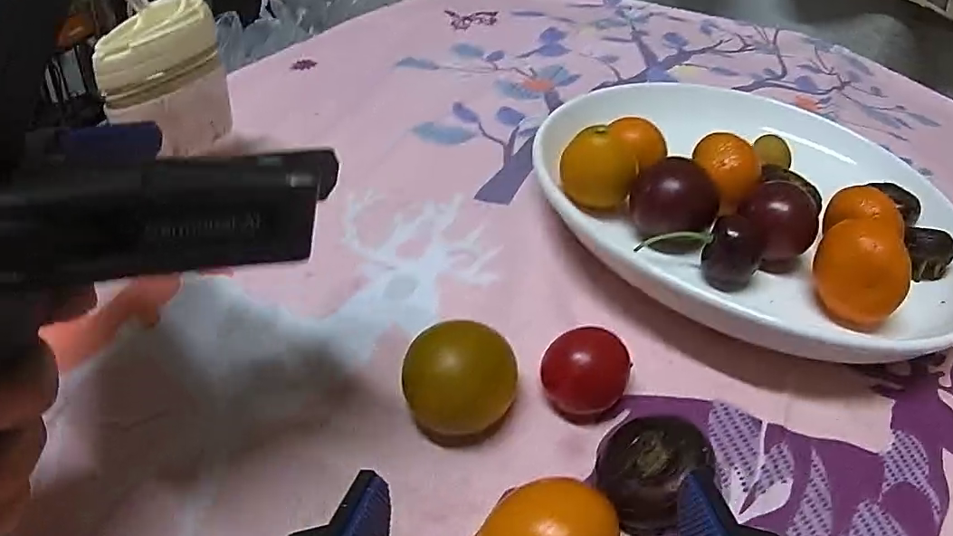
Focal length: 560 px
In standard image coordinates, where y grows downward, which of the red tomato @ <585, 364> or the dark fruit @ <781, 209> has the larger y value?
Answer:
the red tomato
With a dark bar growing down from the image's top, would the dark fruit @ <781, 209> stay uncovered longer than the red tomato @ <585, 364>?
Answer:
no
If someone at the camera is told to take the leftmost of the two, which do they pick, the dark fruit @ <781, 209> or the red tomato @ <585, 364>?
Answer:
the red tomato
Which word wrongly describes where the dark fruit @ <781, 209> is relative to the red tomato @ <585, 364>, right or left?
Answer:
left
